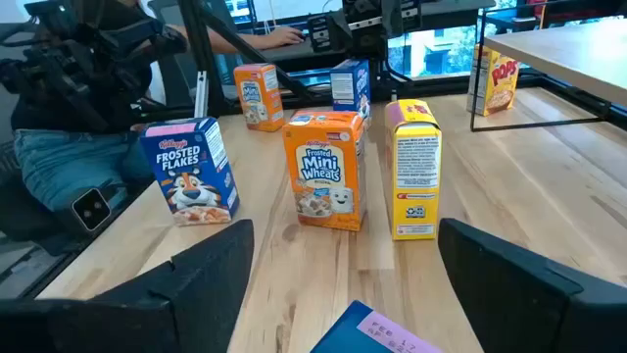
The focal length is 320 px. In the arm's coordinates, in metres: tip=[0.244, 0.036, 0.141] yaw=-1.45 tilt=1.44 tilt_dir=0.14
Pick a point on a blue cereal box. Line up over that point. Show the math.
Blue cereal box: at (183, 146)
Where the gripper would land: (357, 310)
Error right in the image ~ -0.163 m
Error up in the image ~ 0.227 m
Image right, in the arm's axes = (cos(yaw), sin(yaw)) = (cos(-1.45), sin(-1.45)) = (0.121, -0.993)
Image up, in the arm's axes = (-sin(yaw), cos(yaw)) = (0.993, 0.121)
Move = error right * image right + error up * image up = -0.163 * (0.121, -0.993) + 0.227 * (0.993, 0.121) = (0.206, 0.189) m
New position = tip + move = (0.244, 0.036) + (0.206, 0.189) = (0.450, 0.225) m
Distance to move = sqrt(0.206**2 + 0.189**2) = 0.280 m
Lined up before moving (within 0.02 m)? 0.280 >= 0.02, so no
